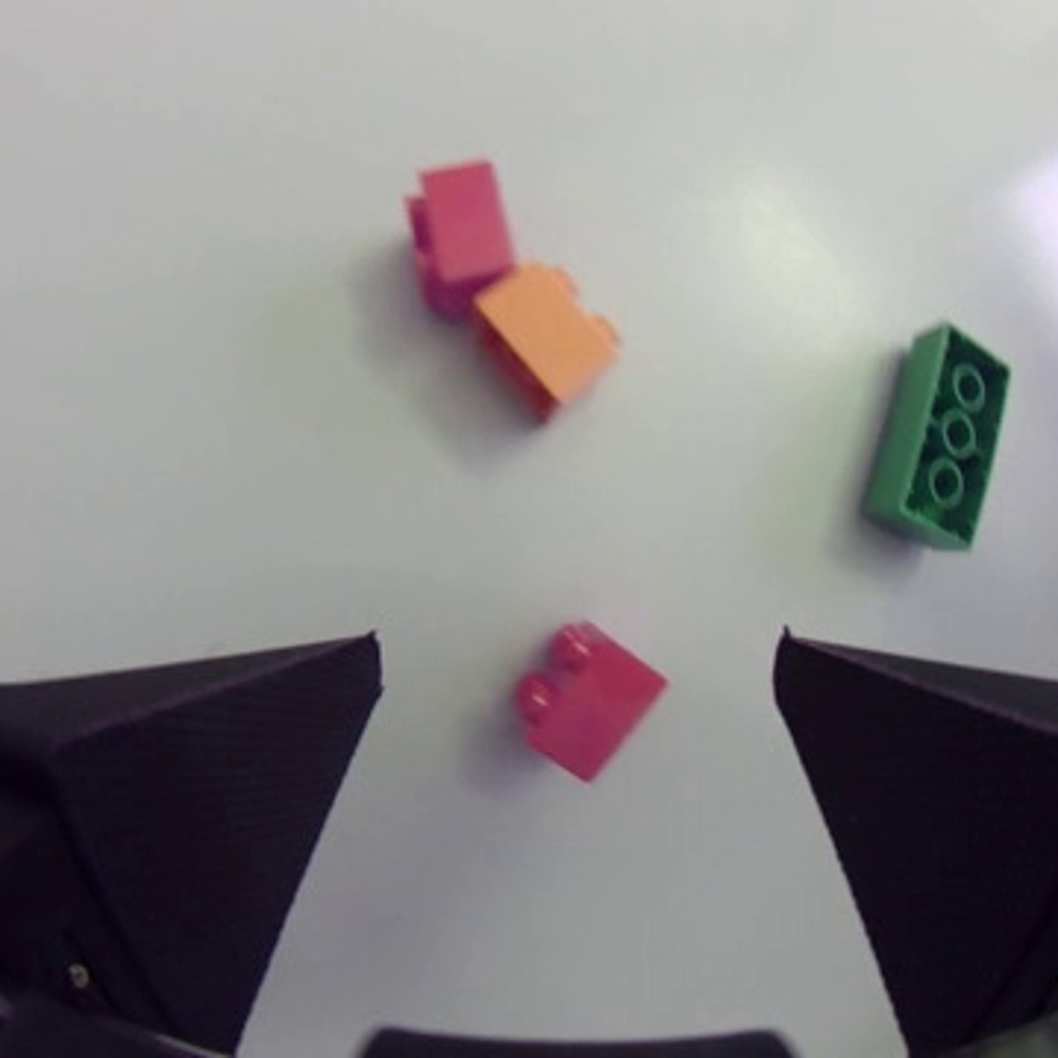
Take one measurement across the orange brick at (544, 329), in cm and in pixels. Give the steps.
Physical span ~ 3.3 cm
Edges: (503, 277), (589, 385)
Span in pixels = sqrt((589 - 503)**2 + (385 - 277)**2) = 138 px
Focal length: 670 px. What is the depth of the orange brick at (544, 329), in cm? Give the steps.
Distance = focal length * physical span / span in pixels = 670 * 3.3 / 138 = 16.0 cm
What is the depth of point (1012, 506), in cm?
20.3
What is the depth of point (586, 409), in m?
0.184
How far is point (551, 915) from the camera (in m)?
0.171
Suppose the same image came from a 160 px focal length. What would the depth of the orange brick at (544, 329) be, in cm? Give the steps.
Distance = focal length * physical span / span in pixels = 160 * 3.3 / 138 = 3.8 cm
